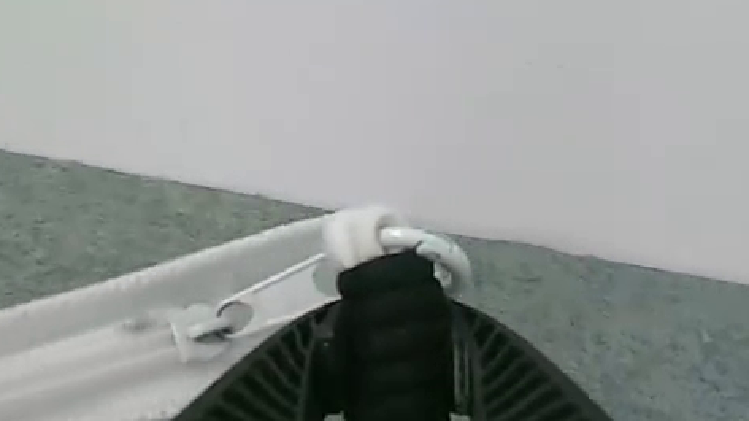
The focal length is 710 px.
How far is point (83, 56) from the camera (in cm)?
41.9
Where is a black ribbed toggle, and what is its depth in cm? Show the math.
Location: (392, 332)
Edge pixels: (339, 362), (451, 358)
Apparent span = √((451 − 339)² + (362 − 358)²) = 112 px
True span ≈ 1.9 cm
Distance = focal length × true span ÷ apparent span = 710 × 1.9 ÷ 112 = 12.0 cm
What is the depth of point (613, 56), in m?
0.424
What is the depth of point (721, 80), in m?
0.426
